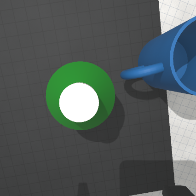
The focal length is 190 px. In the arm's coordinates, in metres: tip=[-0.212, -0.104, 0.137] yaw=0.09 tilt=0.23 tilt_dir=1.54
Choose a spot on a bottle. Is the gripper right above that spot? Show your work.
Bottle: at (80, 95)
Spot straight below the gripper: (77, 122)
Error right in the picture ≈ 0.003 m
Error up in the picture ≈ 0.028 m
Picture right, in the arm's axes = (cos(yaw), sin(yaw)) = (cos(0.09), sin(0.09)) = (0.996, 0.090)
Picture up, in the arm's axes = (-sin(yaw), cos(yaw)) = (-0.090, 0.996)
Move = error right × picture right + error up × picture up = 0.003 × (0.996, 0.090) + 0.028 × (-0.090, 0.996) = (0.000, 0.028) m
Goal = tip + move = (-0.212, -0.104) + (0.000, 0.028) = (-0.212, -0.076) m
Distance to move = √(0.000² + 0.028²) = 0.028 m
Lined up (within 0.02 m)? 0.028 ≥ 0.02, so no
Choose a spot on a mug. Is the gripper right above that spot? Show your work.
Mug: at (194, 57)
Spot straight below the gripper: (77, 122)
Error right in the picture ≈ 0.150 m
Error up in the picture ≈ 0.071 m
Picture right, in the arm's axes = (cos(yaw), sin(yaw)) = (cos(0.09), sin(0.09)) = (0.996, 0.090)
Picture up, in the arm's axes = (-sin(yaw), cos(yaw)) = (-0.090, 0.996)
Move = error right × picture right + error up × picture up = 0.150 × (0.996, 0.090) + 0.071 × (-0.090, 0.996) = (0.143, 0.084) m
Goal = tip + move = (-0.212, -0.104) + (0.143, 0.084) = (-0.069, -0.020) m
Distance to move = √(0.143² + 0.084²) = 0.166 m
Lined up (within 0.02 m)? 0.166 ≥ 0.02, so no
